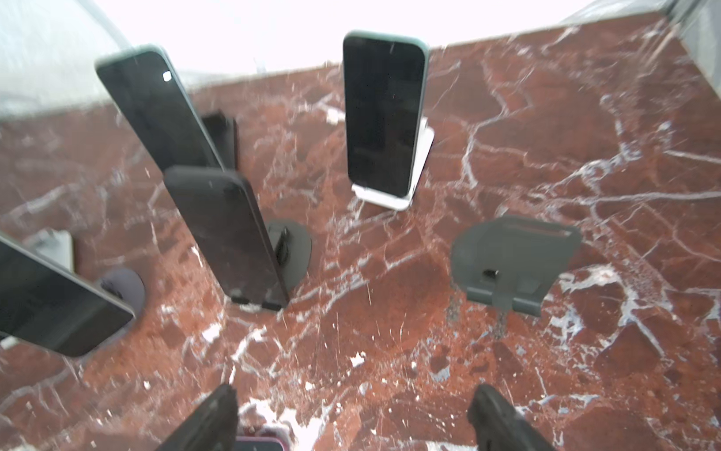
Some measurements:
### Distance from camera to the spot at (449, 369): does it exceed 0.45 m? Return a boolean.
false

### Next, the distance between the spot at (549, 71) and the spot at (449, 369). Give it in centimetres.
approx. 36.4 cm

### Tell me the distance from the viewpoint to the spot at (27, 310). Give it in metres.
approx. 0.247 m

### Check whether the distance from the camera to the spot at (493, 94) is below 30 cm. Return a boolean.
false

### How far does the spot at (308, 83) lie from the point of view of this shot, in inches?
approx. 17.6 in

